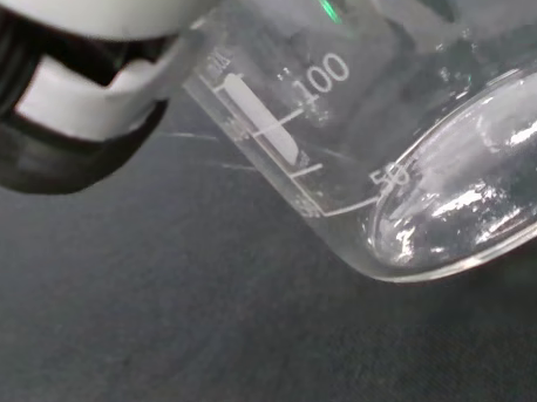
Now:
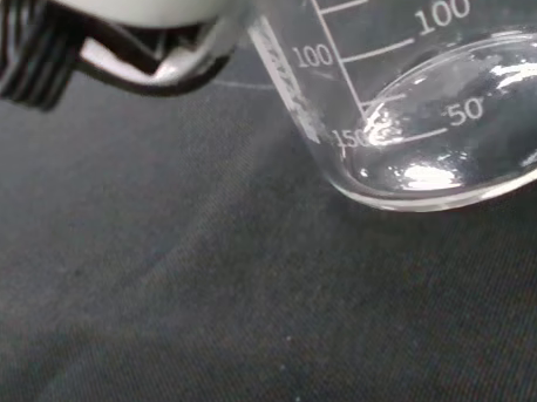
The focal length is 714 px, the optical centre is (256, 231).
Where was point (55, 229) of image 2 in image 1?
[99, 319]
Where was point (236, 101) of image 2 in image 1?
[257, 186]
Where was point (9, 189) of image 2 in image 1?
[48, 281]
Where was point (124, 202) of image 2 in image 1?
[163, 290]
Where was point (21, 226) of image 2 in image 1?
[65, 318]
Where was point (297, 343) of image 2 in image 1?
out of view
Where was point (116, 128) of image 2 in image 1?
[145, 216]
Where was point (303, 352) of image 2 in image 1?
out of view
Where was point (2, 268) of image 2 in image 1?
[52, 361]
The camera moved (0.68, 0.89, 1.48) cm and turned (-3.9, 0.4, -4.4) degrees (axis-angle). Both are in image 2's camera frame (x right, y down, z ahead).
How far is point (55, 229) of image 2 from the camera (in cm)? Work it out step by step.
In image 1: (99, 319)
Lens distortion: small
Without the rotation = (99, 319) rotated by (3.9, -0.4, 4.4) degrees = (90, 258)
Parallax in x = 90 - 55 = 35 px
Pixels from centre = 90 - 256 = -166 px
Depth = (focal length · move right - pixels from centre · move ahead) / parallax = (714 · 0.68 - (-166) · 1.48) / 35 = (485.52 - (-245.68)) / 35 = 731.2 / 35 = 20.9 cm
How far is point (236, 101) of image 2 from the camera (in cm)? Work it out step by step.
In image 1: (257, 186)
Lens distortion: small
Without the rotation = (257, 186) rotated by (3.9, -0.4, 4.4) degrees = (257, 137)
Parallax in y = 137 - 101 = 36 px
Pixels from centre = 137 - 231 = -94 px
Depth = (focal length · move down - pixels from centre · move ahead) / parallax = (714 · 0.89 - (-94) · 1.48) / 36 = (635.46 - (-139.12)) / 36 = 774.58 / 36 = 21.5 cm
